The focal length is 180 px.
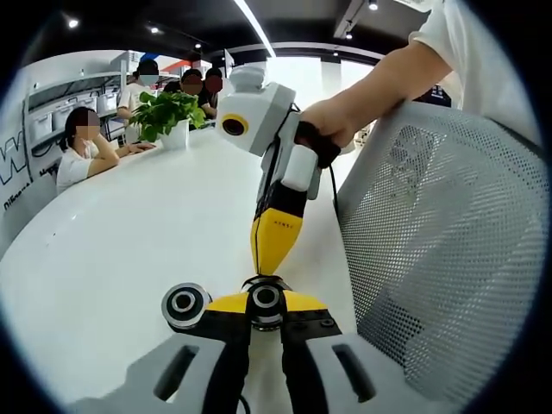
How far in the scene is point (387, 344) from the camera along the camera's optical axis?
0.096m

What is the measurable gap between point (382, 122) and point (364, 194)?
113mm

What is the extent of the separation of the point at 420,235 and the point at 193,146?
83.0cm

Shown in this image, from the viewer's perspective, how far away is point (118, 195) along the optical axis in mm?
329

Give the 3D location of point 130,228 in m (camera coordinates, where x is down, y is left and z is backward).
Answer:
(0.028, 0.222, -0.222)

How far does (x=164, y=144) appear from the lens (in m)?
0.696

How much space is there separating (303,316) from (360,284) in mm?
114

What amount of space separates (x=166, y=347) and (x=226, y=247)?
0.150 meters

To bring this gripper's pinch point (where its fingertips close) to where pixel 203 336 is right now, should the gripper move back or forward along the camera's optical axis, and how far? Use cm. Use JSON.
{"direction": "back", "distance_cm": 5.8}

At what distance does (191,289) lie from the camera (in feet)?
0.411

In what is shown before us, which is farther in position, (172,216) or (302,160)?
(172,216)

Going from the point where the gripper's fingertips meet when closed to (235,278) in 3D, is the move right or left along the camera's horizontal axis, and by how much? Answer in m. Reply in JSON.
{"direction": "left", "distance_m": 0.038}

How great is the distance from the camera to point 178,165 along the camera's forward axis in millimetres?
483

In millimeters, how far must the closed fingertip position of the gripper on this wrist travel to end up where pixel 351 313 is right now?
67

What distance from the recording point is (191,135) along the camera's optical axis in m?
1.065

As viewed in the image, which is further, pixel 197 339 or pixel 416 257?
pixel 416 257

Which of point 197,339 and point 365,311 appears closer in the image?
point 197,339

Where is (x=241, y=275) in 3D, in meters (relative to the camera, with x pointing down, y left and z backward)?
(0.061, 0.028, -0.162)

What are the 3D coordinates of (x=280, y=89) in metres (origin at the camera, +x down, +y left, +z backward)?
(-0.115, -0.008, -0.146)

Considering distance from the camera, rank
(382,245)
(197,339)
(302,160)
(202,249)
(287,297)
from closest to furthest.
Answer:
(197,339), (287,297), (302,160), (382,245), (202,249)

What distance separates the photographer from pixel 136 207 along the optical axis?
0.276m

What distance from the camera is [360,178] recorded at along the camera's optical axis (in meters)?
0.239

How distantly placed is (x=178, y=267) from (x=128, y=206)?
8.98 inches

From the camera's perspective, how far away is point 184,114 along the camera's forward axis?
0.636 m

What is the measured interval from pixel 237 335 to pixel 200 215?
213mm

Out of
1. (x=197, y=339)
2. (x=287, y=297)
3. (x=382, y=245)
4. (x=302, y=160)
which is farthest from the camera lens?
(x=382, y=245)

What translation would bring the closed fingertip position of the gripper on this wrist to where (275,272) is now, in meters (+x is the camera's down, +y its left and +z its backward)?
(0.000, 0.000, -0.050)
